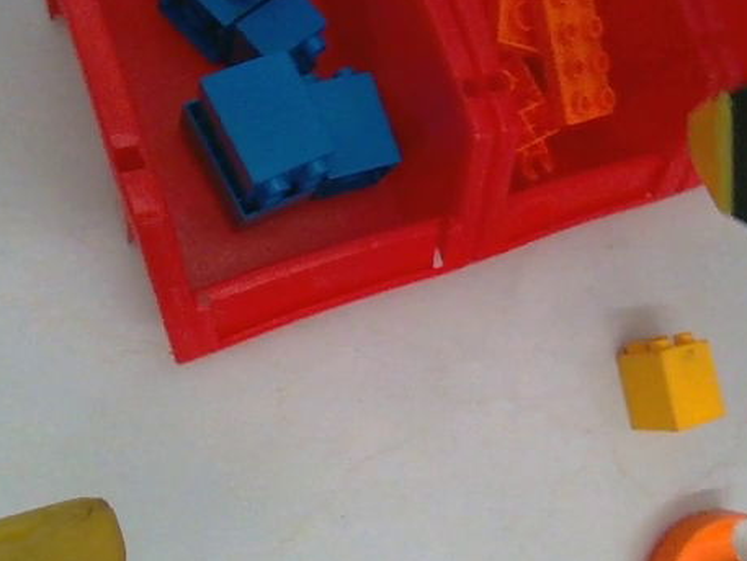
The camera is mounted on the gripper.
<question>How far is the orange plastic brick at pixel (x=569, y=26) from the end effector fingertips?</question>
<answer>25.4 cm</answer>
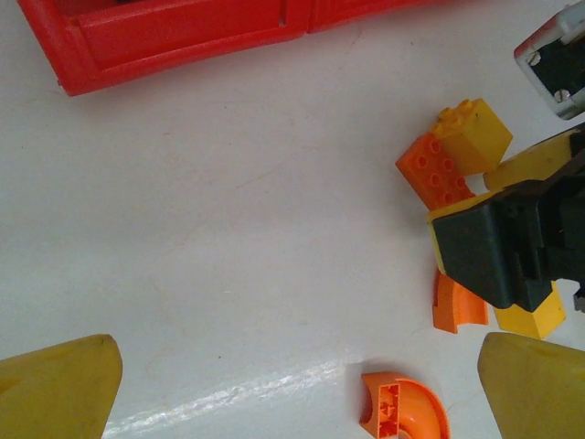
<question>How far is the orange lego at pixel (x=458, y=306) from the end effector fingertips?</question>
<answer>18.7 cm</answer>
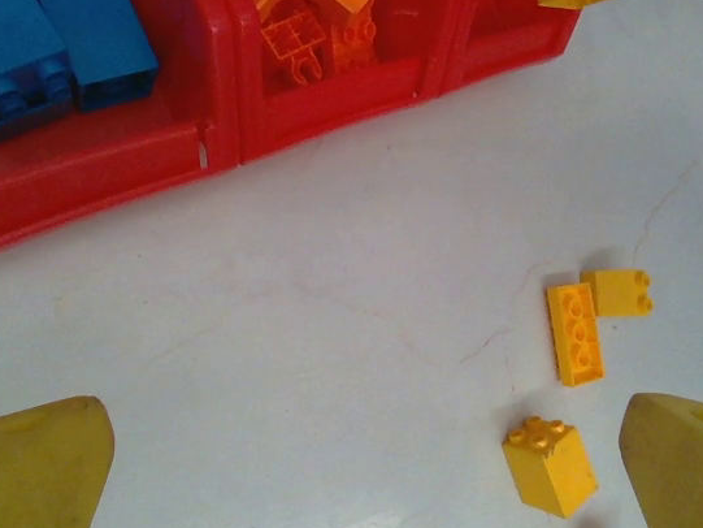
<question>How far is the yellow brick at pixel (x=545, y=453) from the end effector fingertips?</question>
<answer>22.5 cm</answer>
